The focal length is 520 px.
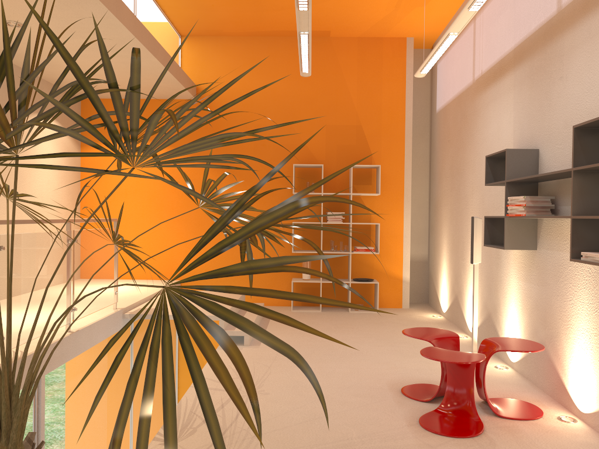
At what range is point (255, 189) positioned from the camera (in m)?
1.41

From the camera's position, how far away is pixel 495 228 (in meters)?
4.52

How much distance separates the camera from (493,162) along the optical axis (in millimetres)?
4516

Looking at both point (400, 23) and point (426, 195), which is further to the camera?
point (426, 195)

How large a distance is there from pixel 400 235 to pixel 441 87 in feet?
6.91

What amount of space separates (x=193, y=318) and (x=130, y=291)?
5.47 m

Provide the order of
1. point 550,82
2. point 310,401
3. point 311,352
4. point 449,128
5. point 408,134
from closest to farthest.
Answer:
point 310,401
point 550,82
point 311,352
point 449,128
point 408,134

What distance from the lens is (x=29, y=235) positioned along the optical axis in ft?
11.5

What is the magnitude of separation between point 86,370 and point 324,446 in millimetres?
2484

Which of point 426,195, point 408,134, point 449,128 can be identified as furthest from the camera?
point 426,195

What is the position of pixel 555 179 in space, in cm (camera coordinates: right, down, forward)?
(184, -32, 373)

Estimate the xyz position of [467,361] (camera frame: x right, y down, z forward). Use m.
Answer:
(1.00, 0.81, 3.08)

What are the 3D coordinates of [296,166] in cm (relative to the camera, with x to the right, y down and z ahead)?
(-4, -80, 716)

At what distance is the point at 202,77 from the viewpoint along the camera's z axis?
7412 millimetres

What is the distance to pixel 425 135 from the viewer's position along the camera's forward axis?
785cm

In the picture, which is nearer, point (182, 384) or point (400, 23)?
point (400, 23)

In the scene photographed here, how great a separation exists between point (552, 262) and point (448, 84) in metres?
3.63

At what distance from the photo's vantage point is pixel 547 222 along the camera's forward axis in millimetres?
3872

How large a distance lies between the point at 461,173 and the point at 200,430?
4.30 m

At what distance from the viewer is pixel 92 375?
4575 millimetres

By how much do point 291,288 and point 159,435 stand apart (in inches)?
176

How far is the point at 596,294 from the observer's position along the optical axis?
3206mm

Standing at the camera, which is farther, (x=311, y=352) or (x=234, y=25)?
(x=234, y=25)
